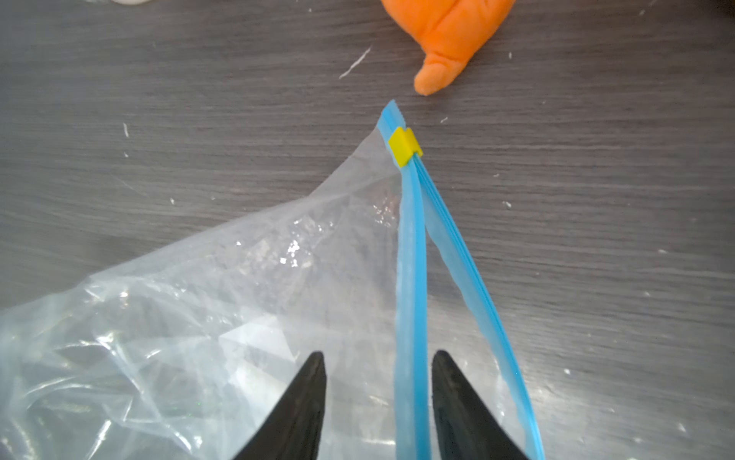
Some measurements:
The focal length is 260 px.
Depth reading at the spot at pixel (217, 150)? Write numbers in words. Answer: Seventeen centimetres.
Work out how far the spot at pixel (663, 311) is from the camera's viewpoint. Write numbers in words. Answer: Twelve centimetres.
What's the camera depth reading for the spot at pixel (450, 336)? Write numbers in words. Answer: Fourteen centimetres.
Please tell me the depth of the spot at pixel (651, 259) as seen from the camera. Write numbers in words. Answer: Twelve centimetres.
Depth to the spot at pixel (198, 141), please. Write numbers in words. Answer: Seventeen centimetres.
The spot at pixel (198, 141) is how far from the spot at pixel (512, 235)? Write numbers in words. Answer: Twenty centimetres.
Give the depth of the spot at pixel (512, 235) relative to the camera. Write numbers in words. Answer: Thirteen centimetres.
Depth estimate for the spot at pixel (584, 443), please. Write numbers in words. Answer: Thirteen centimetres.
